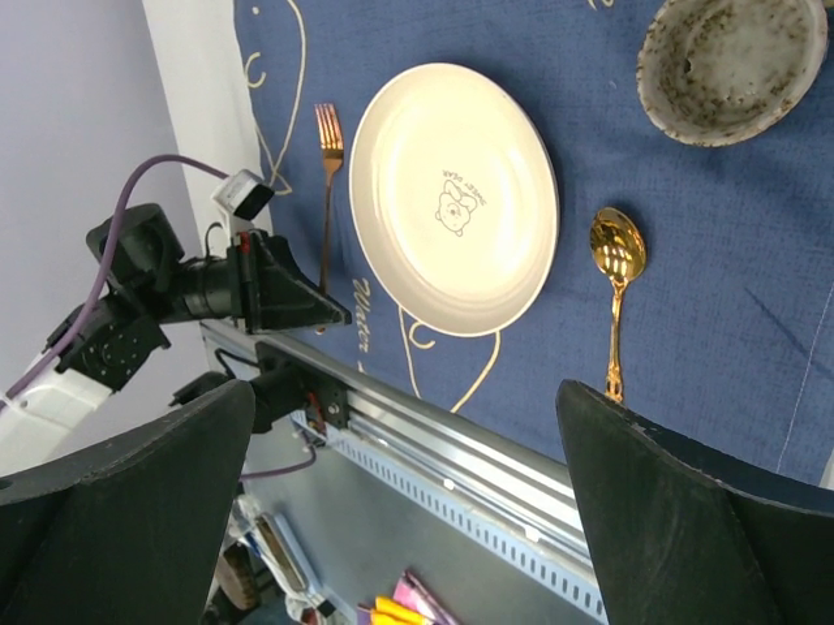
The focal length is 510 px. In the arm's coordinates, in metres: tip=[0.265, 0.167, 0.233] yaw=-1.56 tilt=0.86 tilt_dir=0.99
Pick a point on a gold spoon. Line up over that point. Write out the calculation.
Gold spoon: pixel (618, 246)
Where the gripper would land: (668, 240)
Offset right in the image ≈ -0.024 m
Offset up in the image ≈ -0.008 m
Image right, in the arm's axes = (cos(yaw), sin(yaw)) = (cos(-1.56), sin(-1.56)) = (0.011, -1.000)
Image up, in the arm's axes = (-sin(yaw), cos(yaw)) = (1.000, 0.011)
Move = offset right × image right + offset up × image up = -0.024 × (0.011, -1.000) + (-0.008) × (1.000, 0.011) = (-0.008, 0.024) m
Target = tip + move = (0.265, 0.167) + (-0.008, 0.024) = (0.257, 0.191) m
Length of the move = √((-0.008)² + 0.024²) = 0.025 m
Lined up already (within 0.02 m)? 0.025 ≥ 0.02, so no
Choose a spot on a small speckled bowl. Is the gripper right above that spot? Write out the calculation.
Small speckled bowl: pixel (725, 65)
Where the gripper would land: (668, 240)
Offset right in the image ≈ 0.010 m
Offset up in the image ≈ 0.090 m
Image right, in the arm's axes = (cos(yaw), sin(yaw)) = (cos(-1.56), sin(-1.56)) = (0.011, -1.000)
Image up, in the arm's axes = (-sin(yaw), cos(yaw)) = (1.000, 0.011)
Move = offset right × image right + offset up × image up = 0.010 × (0.011, -1.000) + 0.090 × (1.000, 0.011) = (0.090, -0.009) m
Target = tip + move = (0.265, 0.167) + (0.090, -0.009) = (0.355, 0.158) m
Length of the move = √(0.090² + (-0.009)²) = 0.090 m
Lined up (within 0.02 m)? 0.090 ≥ 0.02, so no
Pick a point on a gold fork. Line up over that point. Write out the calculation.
Gold fork: pixel (326, 111)
Where the gripper would land: (668, 240)
Offset right in the image ≈ -0.314 m
Offset up in the image ≈ 0.054 m
Image right, in the arm's axes = (cos(yaw), sin(yaw)) = (cos(-1.56), sin(-1.56)) = (0.011, -1.000)
Image up, in the arm's axes = (-sin(yaw), cos(yaw)) = (1.000, 0.011)
Move = offset right × image right + offset up × image up = -0.314 × (0.011, -1.000) + 0.054 × (1.000, 0.011) = (0.051, 0.315) m
Target = tip + move = (0.265, 0.167) + (0.051, 0.315) = (0.316, 0.482) m
Length of the move = √(0.051² + 0.315²) = 0.319 m
Lined up already (within 0.02 m)? 0.319 ≥ 0.02, so no
